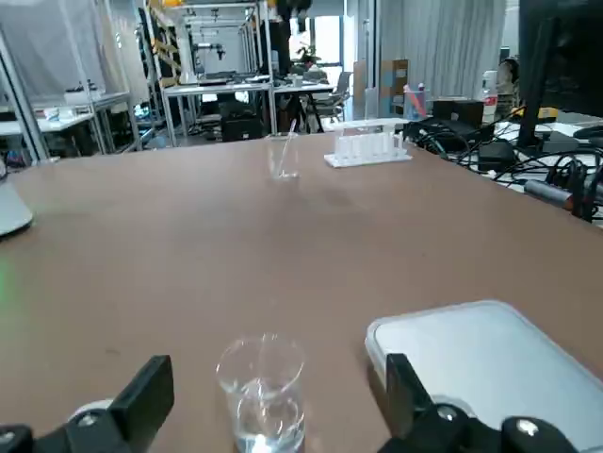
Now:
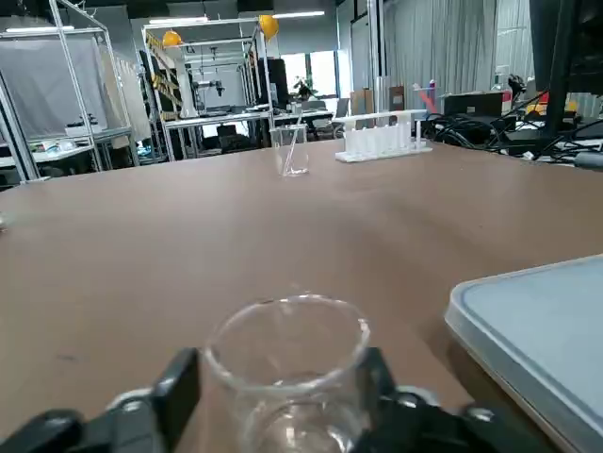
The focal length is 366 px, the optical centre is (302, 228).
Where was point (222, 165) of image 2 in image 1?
[221, 158]
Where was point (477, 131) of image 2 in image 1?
[455, 141]
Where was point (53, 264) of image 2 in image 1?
[82, 266]
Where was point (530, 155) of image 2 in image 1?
[494, 173]
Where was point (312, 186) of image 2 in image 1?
[299, 194]
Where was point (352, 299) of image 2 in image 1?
[313, 318]
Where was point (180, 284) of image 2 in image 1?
[186, 294]
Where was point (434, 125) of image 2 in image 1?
[419, 130]
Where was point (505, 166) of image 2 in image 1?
[468, 186]
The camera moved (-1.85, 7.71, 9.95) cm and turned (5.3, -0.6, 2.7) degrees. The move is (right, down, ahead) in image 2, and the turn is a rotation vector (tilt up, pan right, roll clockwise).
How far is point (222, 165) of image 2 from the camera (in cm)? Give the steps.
Match in image 1: (221, 158)
Lens distortion: small
Without the rotation = (221, 158) rotated by (-5.3, 0.6, -2.7) degrees = (224, 196)
Parallax in y = 196 - 165 = 31 px
Pixels from centre = 196 - 228 = -32 px
Depth = (focal length * move down - pixels from centre * move ahead) / parallax = (366 * 7.71 - (-32) * 9.95) / 31 = (2821.86 - (-318.4)) / 31 = 3140.26 / 31 = 101.3 cm
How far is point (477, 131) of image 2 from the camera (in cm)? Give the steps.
Match in image 1: (455, 141)
Lens distortion: small
Without the rotation = (455, 141) rotated by (-5.3, 0.6, -2.7) degrees = (453, 169)
Parallax in y = 169 - 131 = 38 px
Pixels from centre = 169 - 228 = -59 px
Depth = (focal length * move down - pixels from centre * move ahead) / parallax = (366 * 7.71 - (-59) * 9.95) / 38 = (2821.86 - (-587.05)) / 38 = 3408.91 / 38 = 89.7 cm
